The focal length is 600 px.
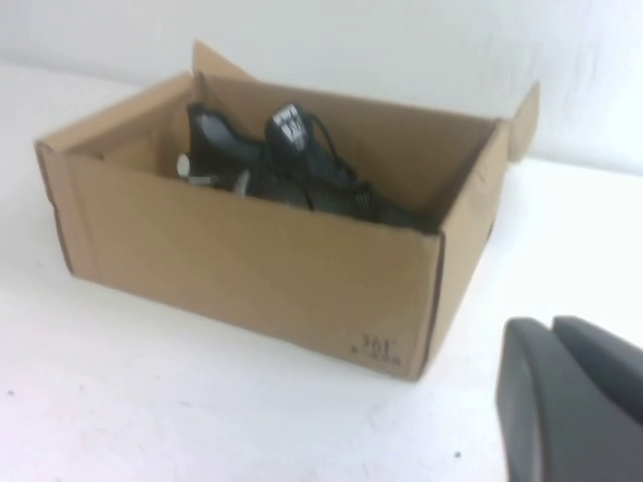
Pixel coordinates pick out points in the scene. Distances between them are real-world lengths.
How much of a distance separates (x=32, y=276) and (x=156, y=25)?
52.7 centimetres

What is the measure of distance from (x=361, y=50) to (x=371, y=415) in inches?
21.03

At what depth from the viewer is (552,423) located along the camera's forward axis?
6.7cm

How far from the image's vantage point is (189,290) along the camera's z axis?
472mm

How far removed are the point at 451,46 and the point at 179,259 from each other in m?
0.461

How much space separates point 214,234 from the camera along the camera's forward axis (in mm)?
427

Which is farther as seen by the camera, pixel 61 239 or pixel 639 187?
pixel 639 187

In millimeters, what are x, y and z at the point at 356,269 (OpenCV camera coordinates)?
(28, 14, 391)

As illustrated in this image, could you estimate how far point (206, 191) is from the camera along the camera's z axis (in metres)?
0.408

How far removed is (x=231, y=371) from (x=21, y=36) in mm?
880

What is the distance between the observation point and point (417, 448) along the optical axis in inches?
14.97

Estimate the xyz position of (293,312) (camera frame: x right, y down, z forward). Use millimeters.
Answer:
(-14, 47, 438)

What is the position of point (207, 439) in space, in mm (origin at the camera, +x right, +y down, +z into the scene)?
(-66, 121, 383)

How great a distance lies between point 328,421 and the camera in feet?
1.302

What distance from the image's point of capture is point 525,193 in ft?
2.224

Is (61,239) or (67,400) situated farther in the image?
(61,239)

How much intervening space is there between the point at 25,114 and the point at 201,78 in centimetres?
35.7

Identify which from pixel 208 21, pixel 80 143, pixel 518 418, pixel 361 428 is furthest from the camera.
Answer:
pixel 208 21

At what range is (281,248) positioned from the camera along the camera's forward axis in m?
0.408

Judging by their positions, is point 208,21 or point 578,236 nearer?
point 578,236

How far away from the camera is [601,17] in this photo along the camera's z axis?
2.127 ft

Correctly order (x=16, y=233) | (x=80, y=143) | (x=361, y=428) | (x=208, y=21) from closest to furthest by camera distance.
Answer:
(x=361, y=428) < (x=80, y=143) < (x=16, y=233) < (x=208, y=21)

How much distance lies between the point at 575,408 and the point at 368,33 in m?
0.759
